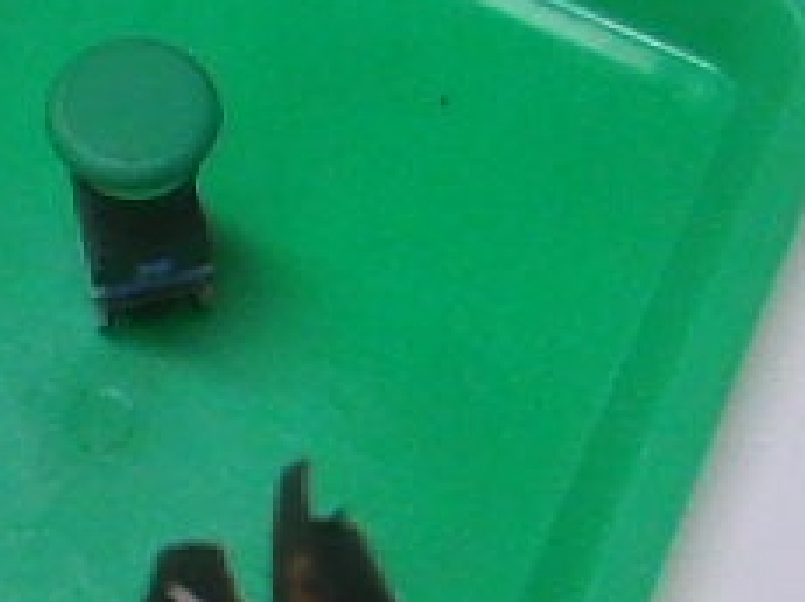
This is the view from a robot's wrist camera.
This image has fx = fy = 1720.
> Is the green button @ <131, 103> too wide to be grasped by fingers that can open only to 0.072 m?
no
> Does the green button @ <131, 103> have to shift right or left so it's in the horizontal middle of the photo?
right
